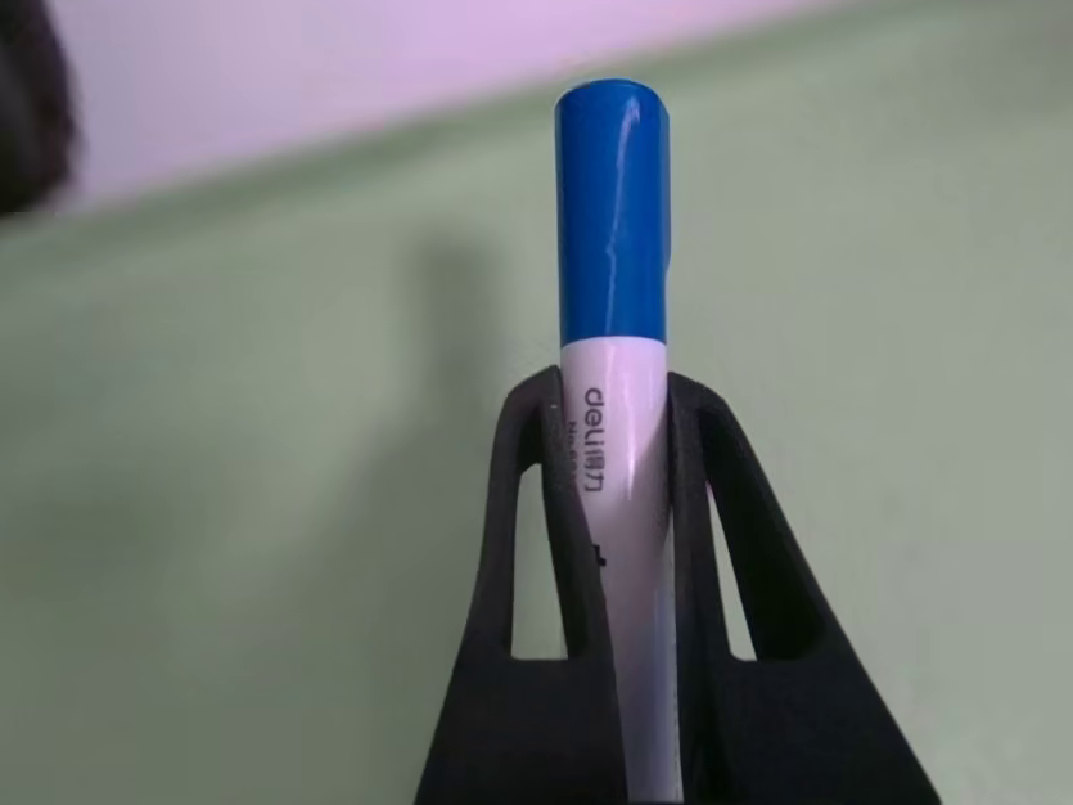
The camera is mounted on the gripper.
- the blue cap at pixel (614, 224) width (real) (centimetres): 1.6
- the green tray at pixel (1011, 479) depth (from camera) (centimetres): 17.2
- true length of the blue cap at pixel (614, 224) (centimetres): 3.7
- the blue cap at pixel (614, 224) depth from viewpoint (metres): 0.118
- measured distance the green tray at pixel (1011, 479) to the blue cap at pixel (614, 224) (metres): 0.110
